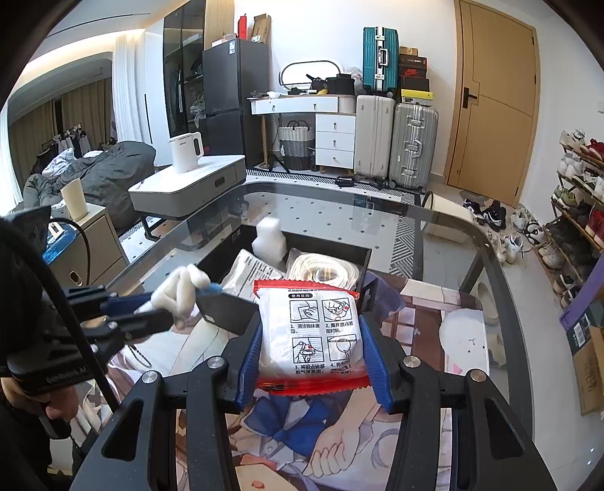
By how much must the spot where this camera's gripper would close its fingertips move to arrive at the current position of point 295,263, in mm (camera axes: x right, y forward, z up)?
(-22, 134, 35)

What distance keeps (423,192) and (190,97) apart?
270.7 centimetres

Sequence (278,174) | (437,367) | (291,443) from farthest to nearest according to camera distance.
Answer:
(278,174) > (437,367) > (291,443)

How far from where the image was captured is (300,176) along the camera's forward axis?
193.7 cm

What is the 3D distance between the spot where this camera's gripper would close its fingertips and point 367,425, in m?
0.131

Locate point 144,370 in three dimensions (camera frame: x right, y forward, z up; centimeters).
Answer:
(-19.8, 19.6, -12.7)

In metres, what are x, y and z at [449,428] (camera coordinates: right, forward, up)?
(0.135, 0.154, -0.165)

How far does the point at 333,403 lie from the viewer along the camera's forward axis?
0.190 meters

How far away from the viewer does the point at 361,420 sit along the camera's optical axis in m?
0.175

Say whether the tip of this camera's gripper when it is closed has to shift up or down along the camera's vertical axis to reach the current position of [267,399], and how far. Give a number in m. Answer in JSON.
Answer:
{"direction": "down", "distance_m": 0.096}

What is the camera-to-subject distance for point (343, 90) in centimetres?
148.5

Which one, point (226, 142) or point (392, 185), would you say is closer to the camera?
point (392, 185)

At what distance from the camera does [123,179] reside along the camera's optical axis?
1.179 meters

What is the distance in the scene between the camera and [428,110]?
1.282 meters

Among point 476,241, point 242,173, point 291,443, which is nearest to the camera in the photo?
point 291,443

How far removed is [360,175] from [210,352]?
6.195ft

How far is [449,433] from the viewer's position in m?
0.151

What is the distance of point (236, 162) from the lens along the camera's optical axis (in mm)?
1205

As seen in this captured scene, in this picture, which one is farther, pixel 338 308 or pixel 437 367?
pixel 437 367

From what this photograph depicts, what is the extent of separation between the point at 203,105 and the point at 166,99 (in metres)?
0.697

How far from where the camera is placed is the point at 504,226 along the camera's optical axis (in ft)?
4.294

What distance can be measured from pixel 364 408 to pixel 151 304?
0.676 ft

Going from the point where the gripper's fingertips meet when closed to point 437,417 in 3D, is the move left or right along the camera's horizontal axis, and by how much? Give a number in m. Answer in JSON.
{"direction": "right", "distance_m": 0.035}

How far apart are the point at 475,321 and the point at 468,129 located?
2.225 m

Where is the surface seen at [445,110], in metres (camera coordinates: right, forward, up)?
(1.221, 1.539, 1.402)

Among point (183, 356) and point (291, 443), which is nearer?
point (291, 443)

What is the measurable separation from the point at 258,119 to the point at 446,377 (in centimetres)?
249.6
